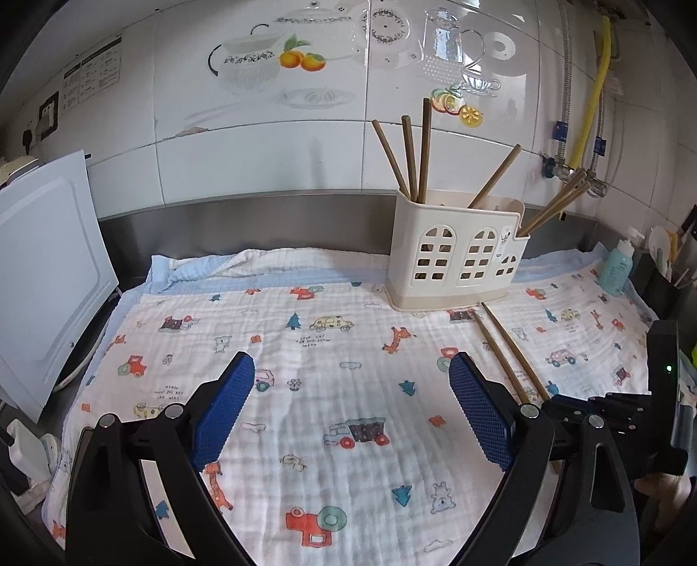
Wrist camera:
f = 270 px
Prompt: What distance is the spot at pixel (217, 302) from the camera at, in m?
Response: ~0.330m

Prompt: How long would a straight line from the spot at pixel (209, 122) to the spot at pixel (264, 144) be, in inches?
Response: ~3.8in

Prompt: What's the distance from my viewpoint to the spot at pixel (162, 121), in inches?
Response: ~10.9in

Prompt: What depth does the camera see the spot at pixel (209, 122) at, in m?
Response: ~0.300m

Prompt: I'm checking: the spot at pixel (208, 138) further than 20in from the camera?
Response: No

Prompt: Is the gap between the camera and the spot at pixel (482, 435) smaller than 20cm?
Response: Yes

